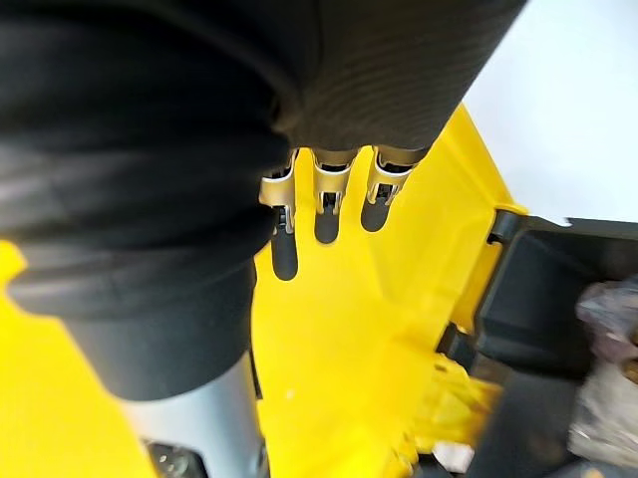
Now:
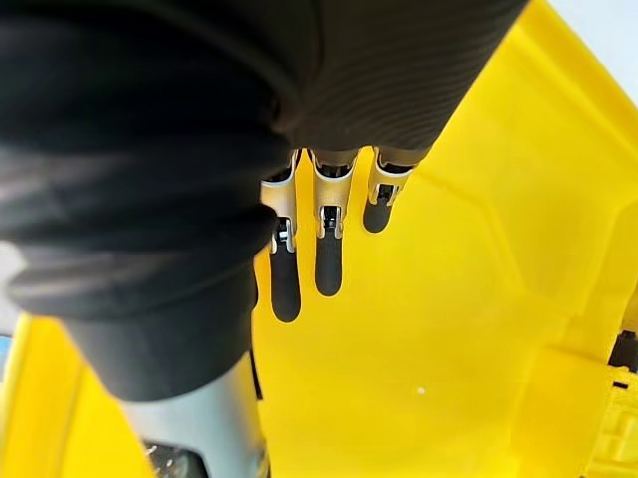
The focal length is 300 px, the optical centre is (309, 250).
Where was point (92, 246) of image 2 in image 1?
on the gripper
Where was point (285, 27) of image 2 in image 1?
on the gripper
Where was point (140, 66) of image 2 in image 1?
on the gripper
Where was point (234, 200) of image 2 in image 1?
on the gripper
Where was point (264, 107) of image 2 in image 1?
on the gripper
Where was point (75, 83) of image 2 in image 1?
on the gripper
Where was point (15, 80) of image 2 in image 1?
on the gripper
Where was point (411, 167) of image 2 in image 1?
on the gripper
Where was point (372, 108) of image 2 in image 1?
on the gripper
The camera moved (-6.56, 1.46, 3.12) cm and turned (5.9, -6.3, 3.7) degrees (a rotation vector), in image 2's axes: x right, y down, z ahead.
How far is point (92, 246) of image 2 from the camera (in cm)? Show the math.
In image 1: it moves with the camera, so can't triangulate
Depth ~ 4.8 cm
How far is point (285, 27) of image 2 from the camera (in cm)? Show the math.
In image 1: it moves with the camera, so can't triangulate
Depth ~ 4.7 cm
